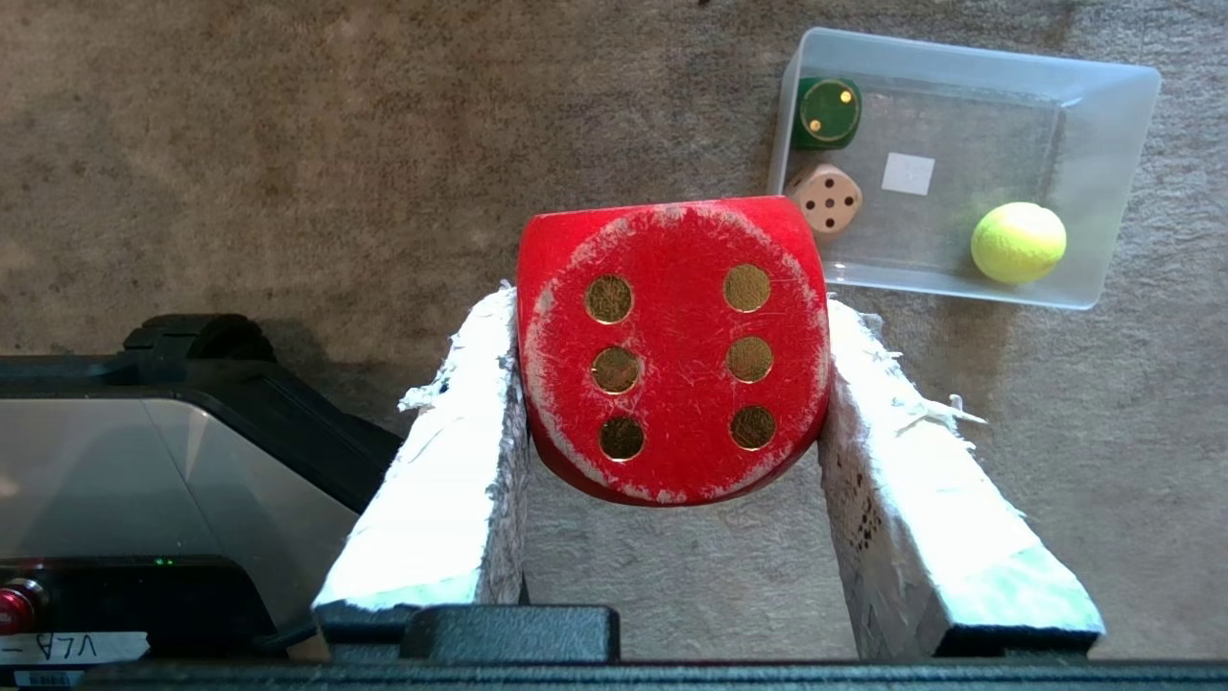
In a mirror-image copy of this picture, where would the beige die at (828, 198) be relative to the tennis ball: left or right?
Answer: right
If a push sent the tennis ball sliding toward the beige die at (828, 198), which direction would it head from the camera's viewpoint, right or left?
Answer: left
